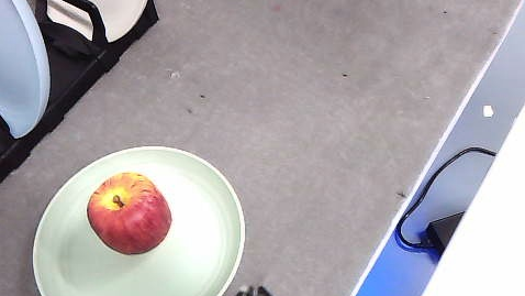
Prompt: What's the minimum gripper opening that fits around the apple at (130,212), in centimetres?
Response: Somewhere near 7.7 centimetres.

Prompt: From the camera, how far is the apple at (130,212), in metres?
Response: Somewhere near 0.446 metres.

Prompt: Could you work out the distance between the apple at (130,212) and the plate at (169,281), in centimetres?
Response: approx 7.8 centimetres

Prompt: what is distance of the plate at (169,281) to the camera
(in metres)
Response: 0.476 metres, roughly.

